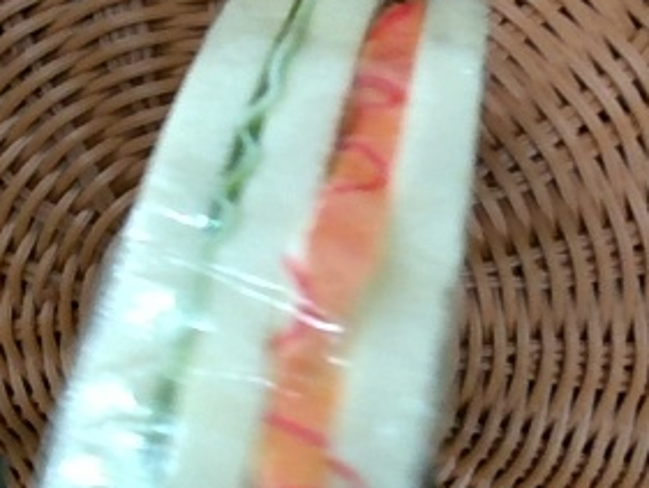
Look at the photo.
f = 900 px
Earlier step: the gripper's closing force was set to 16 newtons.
Compute the depth of the sandwich at pixel (273, 401) in camera coordinates. (in inches)
The sandwich at pixel (273, 401) is at a depth of 4.7 in.
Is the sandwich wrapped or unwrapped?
It is wrapped in clear plastic.
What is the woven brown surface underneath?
The sandwich
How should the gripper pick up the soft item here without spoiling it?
Grip it gently by its sides with light force so the bread and filling aren't squashed.
Camera-to-point at (47, 338) range (inches)?
The estimated depth of the point at (47, 338) from the camera is 8.1 in.
distance camera the point at (400, 468)
(in inches)
The point at (400, 468) appears at a camera distance of 4.8 in.
Estimate the distance from the camera to the point at (627, 442). (in inches)
Measured from the camera, the point at (627, 442) is 8.1 in away.
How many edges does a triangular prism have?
A triangular prism has nine edges.
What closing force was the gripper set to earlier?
The gripper's closing force was set to 16 newtons.
